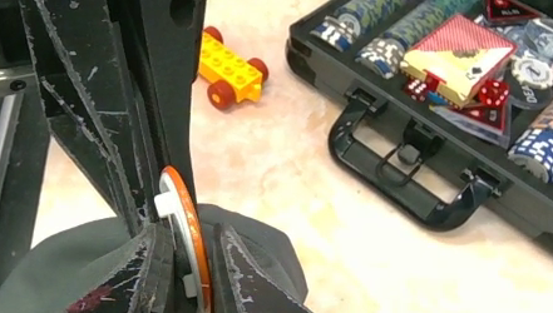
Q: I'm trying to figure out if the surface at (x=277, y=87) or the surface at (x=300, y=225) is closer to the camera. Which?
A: the surface at (x=300, y=225)
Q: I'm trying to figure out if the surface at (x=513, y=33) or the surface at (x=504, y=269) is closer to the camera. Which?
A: the surface at (x=504, y=269)
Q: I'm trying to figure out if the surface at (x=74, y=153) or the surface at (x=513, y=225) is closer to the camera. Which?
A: the surface at (x=74, y=153)
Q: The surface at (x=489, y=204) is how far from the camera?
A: around 487 millimetres
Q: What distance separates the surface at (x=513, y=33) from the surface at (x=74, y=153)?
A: around 500 millimetres
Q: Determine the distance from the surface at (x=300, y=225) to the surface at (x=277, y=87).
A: around 161 millimetres
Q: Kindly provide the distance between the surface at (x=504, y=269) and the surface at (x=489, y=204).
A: around 55 millimetres
